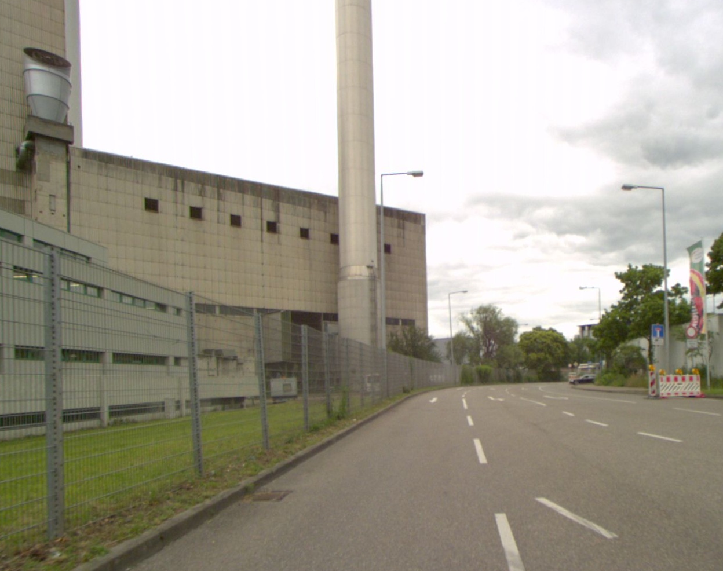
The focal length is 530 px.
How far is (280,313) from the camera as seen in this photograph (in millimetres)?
70946

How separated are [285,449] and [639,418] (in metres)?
9.86

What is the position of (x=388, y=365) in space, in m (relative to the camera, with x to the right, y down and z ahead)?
(1.41, 3.98, 26.00)

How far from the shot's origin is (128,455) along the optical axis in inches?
425

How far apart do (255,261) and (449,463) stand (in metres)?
68.3

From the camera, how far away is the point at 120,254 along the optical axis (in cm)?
6716

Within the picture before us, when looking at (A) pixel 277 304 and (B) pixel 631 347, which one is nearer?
(B) pixel 631 347

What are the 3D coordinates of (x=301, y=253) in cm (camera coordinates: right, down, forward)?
(-800, -403, 7938)

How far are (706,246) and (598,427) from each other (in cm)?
1806

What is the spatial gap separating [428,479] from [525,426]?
6.94m

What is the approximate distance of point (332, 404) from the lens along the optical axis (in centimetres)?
1430

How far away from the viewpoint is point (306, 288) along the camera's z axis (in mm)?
78911

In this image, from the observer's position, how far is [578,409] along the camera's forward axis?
698 inches

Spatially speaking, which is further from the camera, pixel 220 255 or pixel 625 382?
pixel 220 255

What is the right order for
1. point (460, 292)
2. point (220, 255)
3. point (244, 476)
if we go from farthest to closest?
point (220, 255) > point (460, 292) > point (244, 476)

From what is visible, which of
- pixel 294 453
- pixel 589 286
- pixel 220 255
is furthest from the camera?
pixel 220 255

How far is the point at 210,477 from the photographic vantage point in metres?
7.96

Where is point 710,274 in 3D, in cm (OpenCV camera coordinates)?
(2064, -83, 2887)

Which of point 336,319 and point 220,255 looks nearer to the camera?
point 220,255

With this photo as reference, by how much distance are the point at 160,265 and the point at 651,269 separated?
5457 cm

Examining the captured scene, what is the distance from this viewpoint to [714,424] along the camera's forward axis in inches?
454

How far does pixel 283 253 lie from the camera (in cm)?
7781

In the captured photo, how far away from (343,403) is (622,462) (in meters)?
9.32
